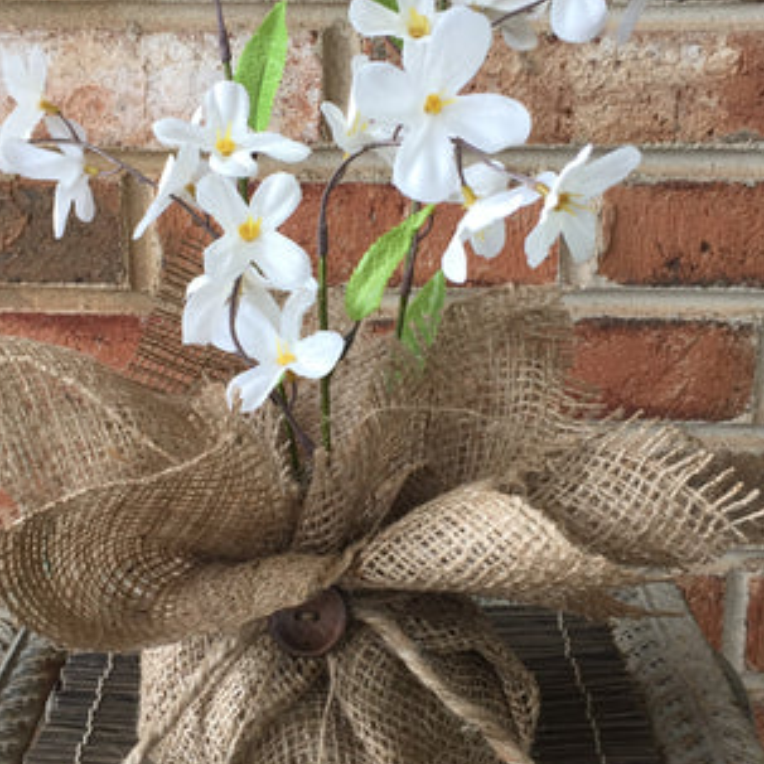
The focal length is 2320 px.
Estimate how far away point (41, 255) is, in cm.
115.5
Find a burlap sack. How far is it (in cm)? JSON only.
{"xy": [354, 525], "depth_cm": 87.6}
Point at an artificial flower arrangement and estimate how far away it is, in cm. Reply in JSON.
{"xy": [334, 422], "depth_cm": 91.4}
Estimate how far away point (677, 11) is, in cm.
110.3
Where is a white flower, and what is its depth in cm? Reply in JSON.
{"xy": [442, 104], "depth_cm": 75.9}
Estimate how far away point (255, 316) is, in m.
0.795
